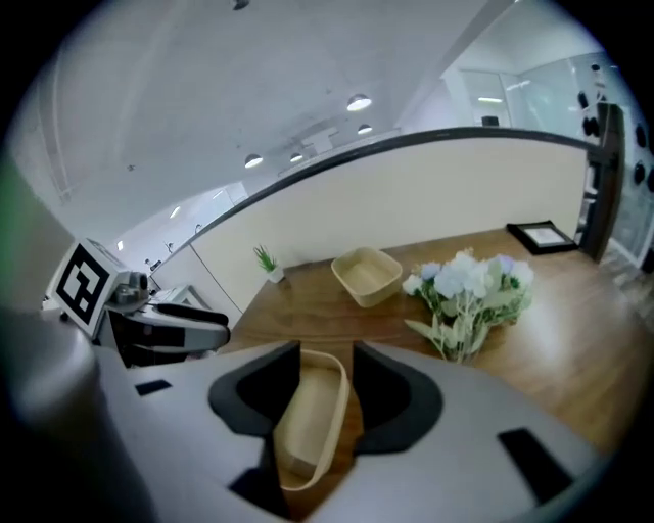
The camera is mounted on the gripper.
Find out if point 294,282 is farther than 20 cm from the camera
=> Yes.
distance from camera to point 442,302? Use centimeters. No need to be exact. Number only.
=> 21
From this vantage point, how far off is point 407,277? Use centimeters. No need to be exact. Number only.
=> 32
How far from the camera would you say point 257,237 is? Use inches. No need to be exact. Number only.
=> 21
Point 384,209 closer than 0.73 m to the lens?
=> Yes.
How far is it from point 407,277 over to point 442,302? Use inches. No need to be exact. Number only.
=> 5
